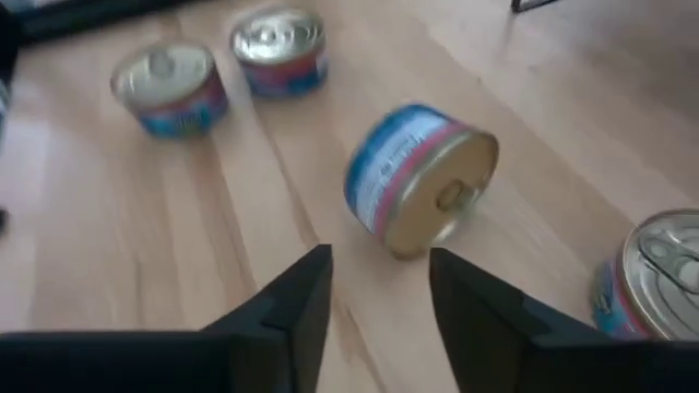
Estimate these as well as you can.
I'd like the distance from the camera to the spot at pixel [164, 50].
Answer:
Around 30.9 centimetres
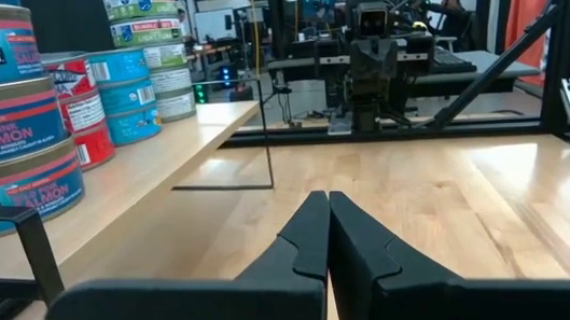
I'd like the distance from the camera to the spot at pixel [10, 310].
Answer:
Around 35.9 centimetres
